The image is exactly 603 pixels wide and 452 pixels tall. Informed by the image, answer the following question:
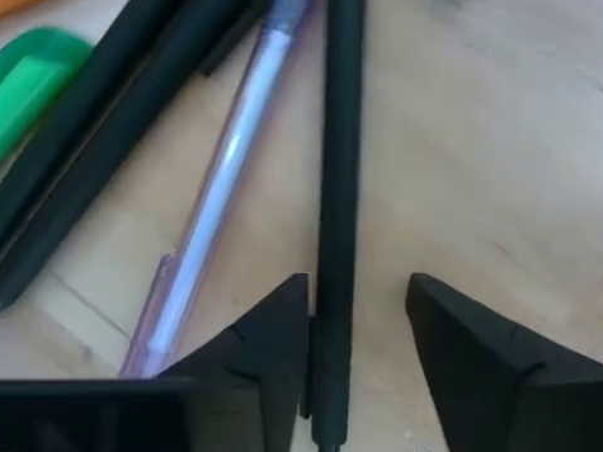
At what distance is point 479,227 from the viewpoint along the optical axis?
0.323ft

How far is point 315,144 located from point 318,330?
1.79 inches

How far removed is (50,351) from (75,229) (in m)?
0.040

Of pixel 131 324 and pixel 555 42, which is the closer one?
pixel 555 42

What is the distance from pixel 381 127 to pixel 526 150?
0.114ft

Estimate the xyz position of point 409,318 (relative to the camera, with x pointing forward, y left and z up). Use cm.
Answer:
(10.5, -2.8, -2.4)

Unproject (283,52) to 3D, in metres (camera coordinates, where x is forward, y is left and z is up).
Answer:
(0.096, 0.004, 0.040)

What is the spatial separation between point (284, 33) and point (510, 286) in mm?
81

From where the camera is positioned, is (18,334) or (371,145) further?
(18,334)

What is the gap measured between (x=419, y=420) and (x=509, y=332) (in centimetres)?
4.9

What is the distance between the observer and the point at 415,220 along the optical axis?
0.333ft

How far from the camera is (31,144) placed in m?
0.108

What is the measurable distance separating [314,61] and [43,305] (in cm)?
10.3

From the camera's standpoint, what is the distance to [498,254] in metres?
0.098

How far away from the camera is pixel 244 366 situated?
0.061m

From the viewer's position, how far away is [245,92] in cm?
9.8

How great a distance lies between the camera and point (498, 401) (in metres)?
0.064

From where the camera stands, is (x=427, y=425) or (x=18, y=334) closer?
(x=427, y=425)

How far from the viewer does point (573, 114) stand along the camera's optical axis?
9.1 centimetres

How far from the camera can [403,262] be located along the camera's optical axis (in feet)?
0.339

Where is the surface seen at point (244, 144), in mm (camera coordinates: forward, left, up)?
(100, 13, 20)
